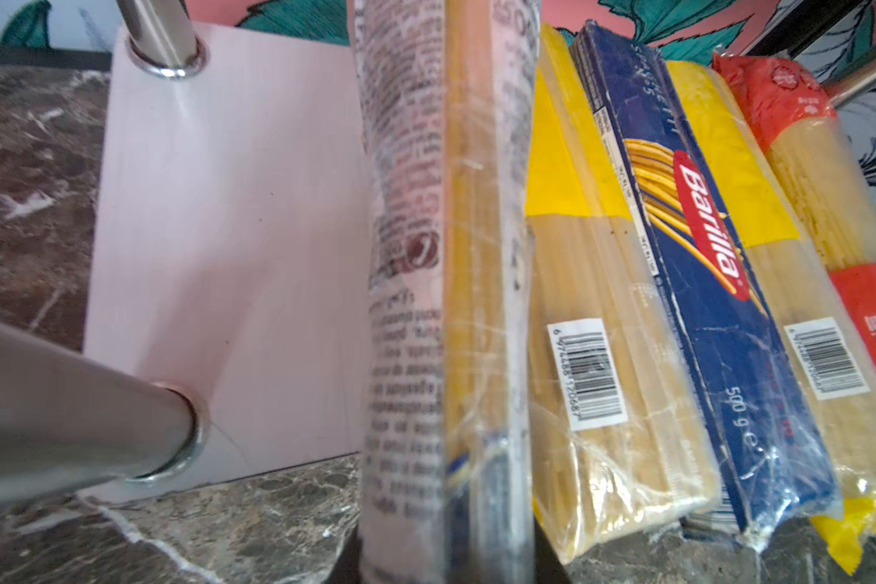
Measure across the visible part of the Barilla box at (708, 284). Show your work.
Physical size ~ 26.1 cm
Endpoints: (648, 47), (771, 533)
Size in the image = sqrt((771 - 648)**2 + (533 - 47)**2) = 501 px
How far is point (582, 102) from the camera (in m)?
0.201
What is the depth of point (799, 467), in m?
0.154
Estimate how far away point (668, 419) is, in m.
0.140
